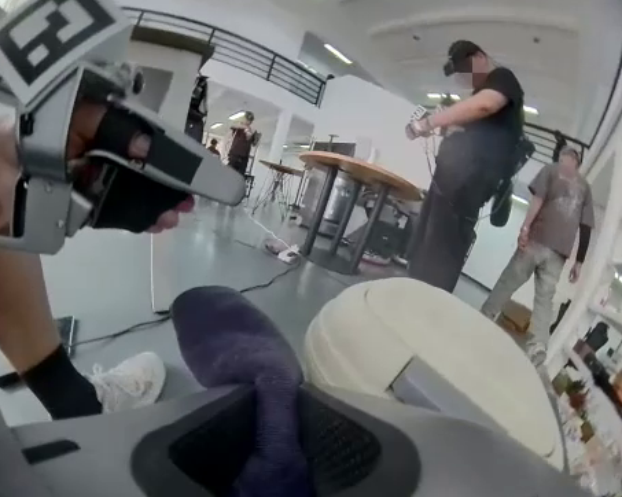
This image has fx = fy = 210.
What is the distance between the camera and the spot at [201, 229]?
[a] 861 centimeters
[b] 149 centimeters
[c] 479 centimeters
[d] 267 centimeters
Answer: b
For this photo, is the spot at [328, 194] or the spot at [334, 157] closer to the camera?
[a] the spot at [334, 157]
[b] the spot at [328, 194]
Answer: a
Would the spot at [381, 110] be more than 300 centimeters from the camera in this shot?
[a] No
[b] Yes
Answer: b
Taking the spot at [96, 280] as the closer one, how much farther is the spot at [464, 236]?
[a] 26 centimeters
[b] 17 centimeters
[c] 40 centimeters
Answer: c
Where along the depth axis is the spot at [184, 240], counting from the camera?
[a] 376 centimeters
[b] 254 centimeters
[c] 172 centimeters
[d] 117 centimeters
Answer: d
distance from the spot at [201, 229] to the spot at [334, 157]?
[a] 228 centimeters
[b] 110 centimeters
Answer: b
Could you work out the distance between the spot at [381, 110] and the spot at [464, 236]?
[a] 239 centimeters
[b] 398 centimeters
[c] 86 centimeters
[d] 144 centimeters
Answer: b
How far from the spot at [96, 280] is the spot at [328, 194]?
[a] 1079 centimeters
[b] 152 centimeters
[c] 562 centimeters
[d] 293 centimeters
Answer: b
